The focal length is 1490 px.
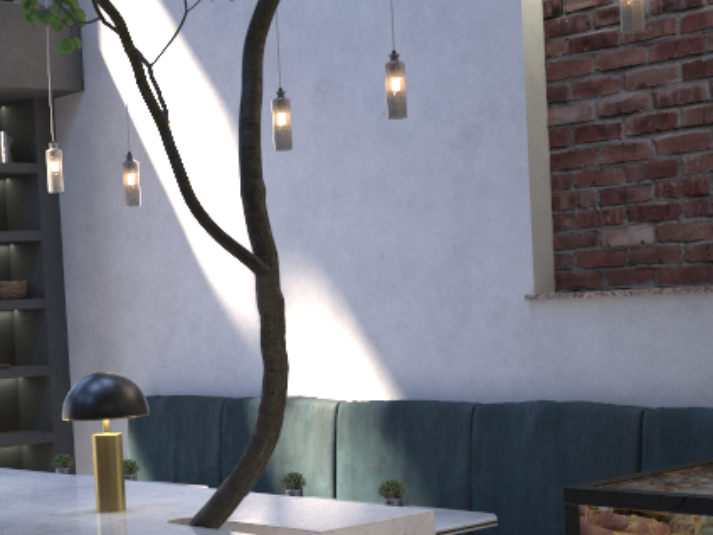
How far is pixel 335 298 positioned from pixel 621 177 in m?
1.70

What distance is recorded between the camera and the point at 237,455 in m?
7.92

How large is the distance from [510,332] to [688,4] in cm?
158

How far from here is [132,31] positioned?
8.79m

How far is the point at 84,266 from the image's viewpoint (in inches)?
363

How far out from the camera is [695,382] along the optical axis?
619 centimetres

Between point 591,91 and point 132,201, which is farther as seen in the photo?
point 132,201

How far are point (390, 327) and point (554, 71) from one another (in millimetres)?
1449

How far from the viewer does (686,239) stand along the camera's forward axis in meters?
6.38

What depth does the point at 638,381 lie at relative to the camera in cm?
638

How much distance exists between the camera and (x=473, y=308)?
7000 millimetres

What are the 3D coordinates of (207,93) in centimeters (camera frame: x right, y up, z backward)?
(-83, 96, -832)

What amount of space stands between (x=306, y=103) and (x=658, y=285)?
2186mm

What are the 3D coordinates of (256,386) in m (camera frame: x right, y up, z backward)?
(-0.54, -0.64, -8.09)

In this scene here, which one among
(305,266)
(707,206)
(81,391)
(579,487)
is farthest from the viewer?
(305,266)

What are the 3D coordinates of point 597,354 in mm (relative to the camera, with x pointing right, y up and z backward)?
(1021, -375, -6519)

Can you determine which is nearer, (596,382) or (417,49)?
(596,382)

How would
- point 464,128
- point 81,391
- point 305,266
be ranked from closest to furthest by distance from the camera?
point 81,391
point 464,128
point 305,266

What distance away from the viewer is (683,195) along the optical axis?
639 centimetres

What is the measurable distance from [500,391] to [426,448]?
1.42 ft

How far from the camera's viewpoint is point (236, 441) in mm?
7936

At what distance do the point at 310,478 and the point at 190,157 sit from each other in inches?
80.6

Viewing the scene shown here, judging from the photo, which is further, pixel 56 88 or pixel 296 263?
pixel 56 88
